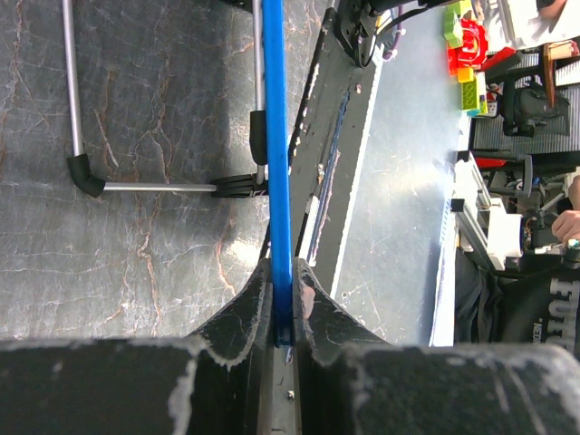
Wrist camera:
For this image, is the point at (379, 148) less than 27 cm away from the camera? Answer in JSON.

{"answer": false}

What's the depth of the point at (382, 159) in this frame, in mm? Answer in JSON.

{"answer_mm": 540}

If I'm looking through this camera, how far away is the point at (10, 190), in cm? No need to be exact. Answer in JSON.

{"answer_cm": 19}

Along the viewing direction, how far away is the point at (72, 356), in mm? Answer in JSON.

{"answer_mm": 36}

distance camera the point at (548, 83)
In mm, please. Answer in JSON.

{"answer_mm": 3037}

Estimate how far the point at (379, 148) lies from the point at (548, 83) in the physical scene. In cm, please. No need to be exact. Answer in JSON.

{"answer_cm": 328}

